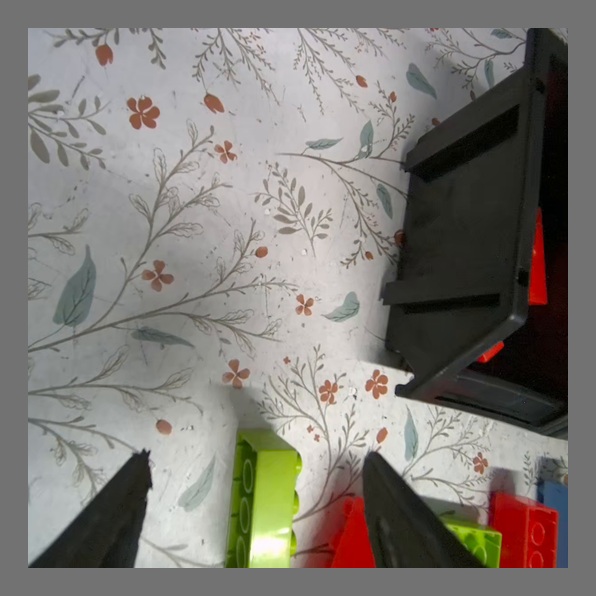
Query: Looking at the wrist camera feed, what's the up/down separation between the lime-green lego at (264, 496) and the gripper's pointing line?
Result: Looks like 3.6 cm down.
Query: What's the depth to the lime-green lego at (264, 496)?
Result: I'd say 12.4 cm.
